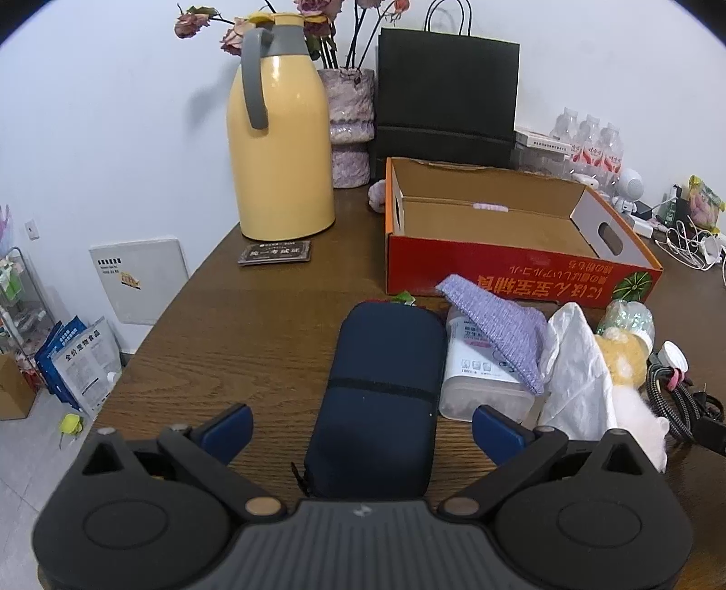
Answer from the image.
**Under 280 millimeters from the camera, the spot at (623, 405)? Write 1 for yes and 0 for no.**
1

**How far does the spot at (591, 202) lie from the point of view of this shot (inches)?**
16.0 inches

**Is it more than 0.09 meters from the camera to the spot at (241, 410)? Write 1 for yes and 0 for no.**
1

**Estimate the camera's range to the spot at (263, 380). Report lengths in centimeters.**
25.2 centimeters

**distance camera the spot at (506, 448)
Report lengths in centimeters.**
10.5 centimeters

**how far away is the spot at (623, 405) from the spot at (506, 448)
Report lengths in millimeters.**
130 millimeters

